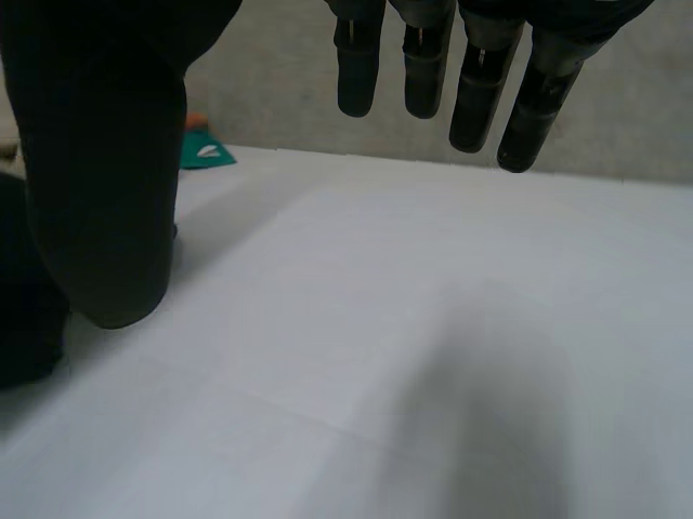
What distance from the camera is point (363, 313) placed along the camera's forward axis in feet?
1.157

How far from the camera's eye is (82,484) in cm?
23.2

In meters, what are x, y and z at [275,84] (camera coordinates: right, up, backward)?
(-0.124, 0.318, -0.788)

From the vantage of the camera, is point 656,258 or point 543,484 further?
point 656,258

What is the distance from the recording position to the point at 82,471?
23.8 cm

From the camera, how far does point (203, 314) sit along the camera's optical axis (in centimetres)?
36.3

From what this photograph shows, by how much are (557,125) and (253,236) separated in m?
0.460

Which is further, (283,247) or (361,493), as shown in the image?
(283,247)

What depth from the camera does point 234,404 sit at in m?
0.275

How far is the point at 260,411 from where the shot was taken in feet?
0.885

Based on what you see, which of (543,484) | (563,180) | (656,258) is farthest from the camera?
(563,180)

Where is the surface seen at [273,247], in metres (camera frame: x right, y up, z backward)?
(-0.076, 0.010, -0.467)

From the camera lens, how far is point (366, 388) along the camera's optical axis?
281mm

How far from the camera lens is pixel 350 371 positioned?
29.6 cm

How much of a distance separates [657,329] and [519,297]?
99mm

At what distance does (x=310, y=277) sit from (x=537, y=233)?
25.5cm

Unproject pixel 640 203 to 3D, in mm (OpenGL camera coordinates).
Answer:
(372, 65, -528)

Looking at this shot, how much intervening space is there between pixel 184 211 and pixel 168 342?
28.3 cm

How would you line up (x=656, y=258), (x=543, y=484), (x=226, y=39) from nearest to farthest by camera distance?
1. (x=543, y=484)
2. (x=656, y=258)
3. (x=226, y=39)

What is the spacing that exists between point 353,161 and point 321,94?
137mm

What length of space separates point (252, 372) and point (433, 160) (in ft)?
1.742

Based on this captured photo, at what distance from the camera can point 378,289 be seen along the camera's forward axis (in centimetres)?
38.2

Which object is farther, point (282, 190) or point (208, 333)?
point (282, 190)
